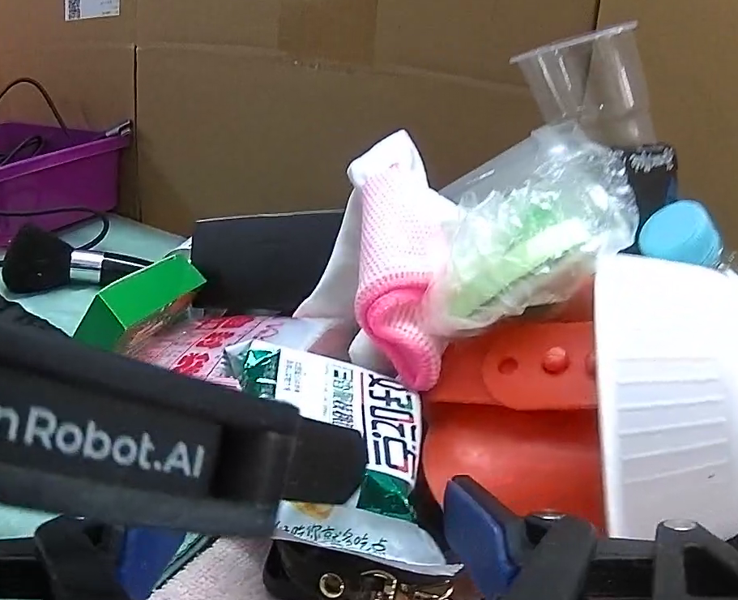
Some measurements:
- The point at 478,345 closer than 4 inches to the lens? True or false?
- False
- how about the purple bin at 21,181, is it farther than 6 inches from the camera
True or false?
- True
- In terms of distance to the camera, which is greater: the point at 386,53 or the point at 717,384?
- I'd go with the point at 386,53.
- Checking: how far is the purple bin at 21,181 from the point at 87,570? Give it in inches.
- Around 16.2 inches.
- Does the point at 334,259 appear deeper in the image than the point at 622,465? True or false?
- True
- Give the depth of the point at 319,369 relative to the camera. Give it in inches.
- 7.5 inches, roughly.
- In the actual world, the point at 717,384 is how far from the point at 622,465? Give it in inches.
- Somewhere around 1.4 inches.
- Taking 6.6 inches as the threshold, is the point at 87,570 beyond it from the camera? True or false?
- False
